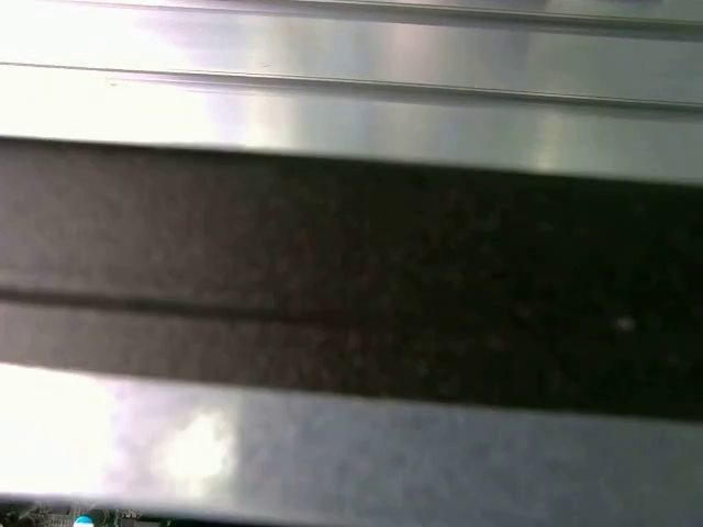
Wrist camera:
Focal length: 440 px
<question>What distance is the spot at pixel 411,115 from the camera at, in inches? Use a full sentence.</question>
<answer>The spot at pixel 411,115 is at a depth of 8.0 inches.</answer>
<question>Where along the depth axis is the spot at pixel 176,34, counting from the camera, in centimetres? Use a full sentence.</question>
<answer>From the lens, the spot at pixel 176,34 is about 20.9 centimetres away.</answer>
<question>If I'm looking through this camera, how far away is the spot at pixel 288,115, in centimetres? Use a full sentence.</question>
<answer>In camera coordinates, the spot at pixel 288,115 has a depth of 20.6 centimetres.</answer>
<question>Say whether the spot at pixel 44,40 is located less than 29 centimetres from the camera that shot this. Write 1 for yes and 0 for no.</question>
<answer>1</answer>
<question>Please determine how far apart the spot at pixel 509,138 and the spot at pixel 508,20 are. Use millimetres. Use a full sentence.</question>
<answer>The estimated distance from the spot at pixel 508,20 to the spot at pixel 509,138 is 57 millimetres.</answer>
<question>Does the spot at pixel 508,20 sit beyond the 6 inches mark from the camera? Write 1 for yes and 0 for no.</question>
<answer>1</answer>
